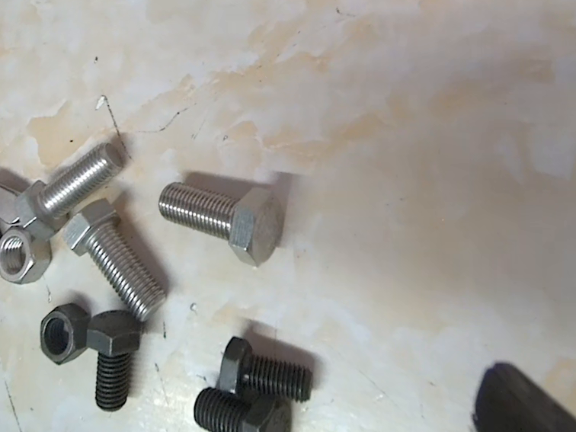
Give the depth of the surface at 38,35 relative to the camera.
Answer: 254 millimeters
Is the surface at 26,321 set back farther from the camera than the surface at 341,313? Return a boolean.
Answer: true
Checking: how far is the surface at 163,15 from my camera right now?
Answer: 227 millimeters
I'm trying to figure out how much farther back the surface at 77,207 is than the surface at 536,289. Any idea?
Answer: 63 millimeters
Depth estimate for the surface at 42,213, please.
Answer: 229 millimeters
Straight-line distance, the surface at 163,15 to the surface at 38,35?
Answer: 81 millimeters
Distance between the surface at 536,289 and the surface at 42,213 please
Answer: 198 millimeters
